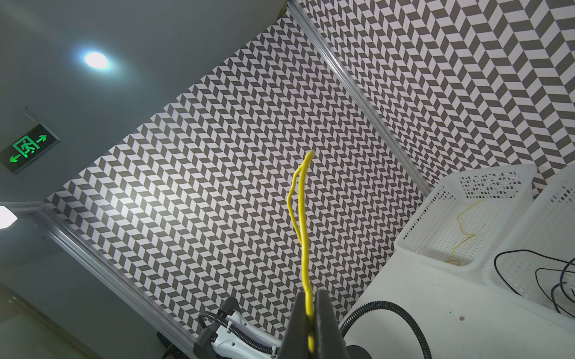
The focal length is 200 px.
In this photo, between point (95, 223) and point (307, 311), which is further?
point (95, 223)

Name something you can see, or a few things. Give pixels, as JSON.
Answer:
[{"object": "grey ceiling", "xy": [171, 27]}, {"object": "green exit sign", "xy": [28, 149]}, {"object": "round lamp", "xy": [96, 60]}, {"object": "kinked yellow cable", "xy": [306, 286]}]

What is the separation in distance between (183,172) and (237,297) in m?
0.452

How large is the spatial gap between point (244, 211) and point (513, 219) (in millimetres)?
747

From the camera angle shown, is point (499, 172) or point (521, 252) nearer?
point (521, 252)

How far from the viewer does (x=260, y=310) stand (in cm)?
73.0

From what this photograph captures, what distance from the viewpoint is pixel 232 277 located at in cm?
71.0

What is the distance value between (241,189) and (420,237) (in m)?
0.634

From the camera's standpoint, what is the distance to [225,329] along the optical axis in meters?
0.422

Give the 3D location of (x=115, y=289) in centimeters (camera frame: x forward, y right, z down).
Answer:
(61.8, -58.2, 30.3)

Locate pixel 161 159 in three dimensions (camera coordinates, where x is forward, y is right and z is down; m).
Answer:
(0.666, -0.471, -0.078)

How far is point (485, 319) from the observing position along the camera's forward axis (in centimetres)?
45.0

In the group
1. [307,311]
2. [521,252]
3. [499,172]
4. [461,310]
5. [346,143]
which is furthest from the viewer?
[346,143]

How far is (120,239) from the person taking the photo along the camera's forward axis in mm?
637

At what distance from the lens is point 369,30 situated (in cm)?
59.8

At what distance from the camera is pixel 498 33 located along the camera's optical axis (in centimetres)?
40.6

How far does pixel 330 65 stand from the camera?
2.585 feet

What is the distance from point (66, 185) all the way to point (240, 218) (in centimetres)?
52.0
